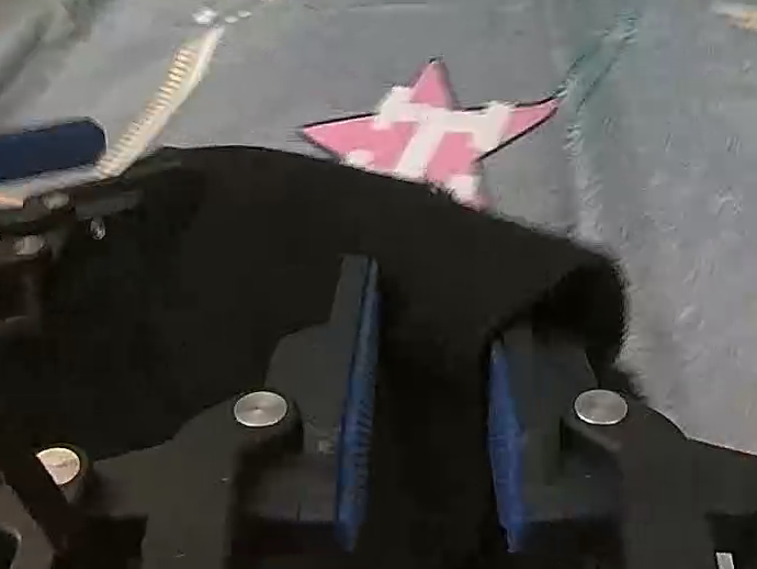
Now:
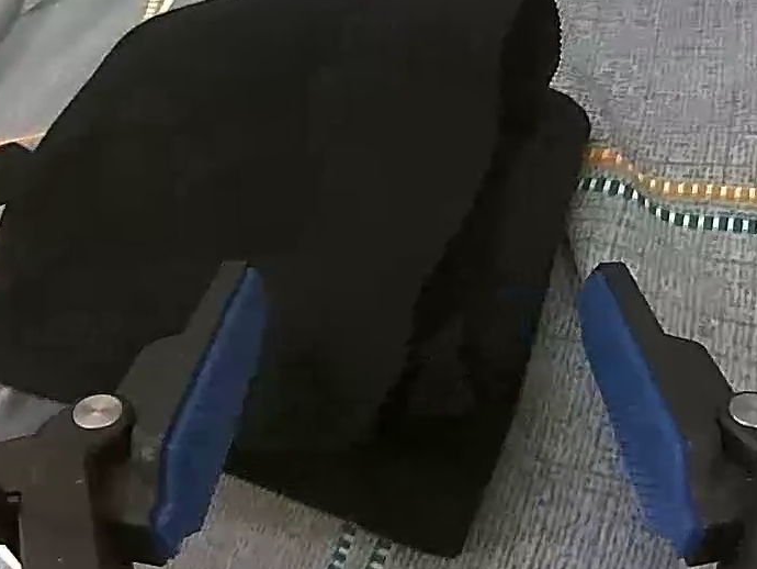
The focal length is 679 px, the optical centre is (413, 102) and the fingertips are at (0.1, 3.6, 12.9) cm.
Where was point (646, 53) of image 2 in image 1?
[737, 299]
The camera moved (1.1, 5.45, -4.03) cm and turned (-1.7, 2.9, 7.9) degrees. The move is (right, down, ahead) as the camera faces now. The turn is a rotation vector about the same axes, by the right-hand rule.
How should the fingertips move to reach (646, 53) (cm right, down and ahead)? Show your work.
Same point in image 1: (737, 299)
Lens distortion: too large to triangulate
Depth: about 21.5 cm
Right of the camera: about 7.7 cm
Down from the camera: about -1.6 cm
Offset = (right, down, depth) - fingertips = (7.7, -1.6, 21.5) - (0.1, 3.6, 12.9) = (7.6, -5.2, 8.6) cm
Between the fingers? no
